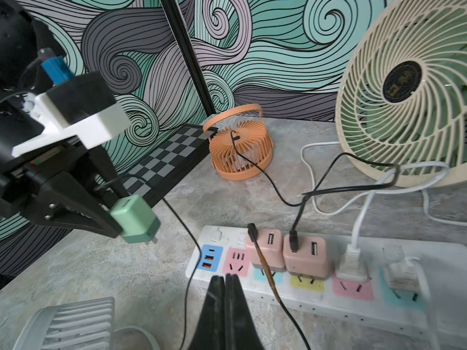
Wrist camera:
how long is the thing, the green adapter
a. 52 mm b. 112 mm
a
i need the depth for the green adapter
a. 197 mm b. 430 mm
a
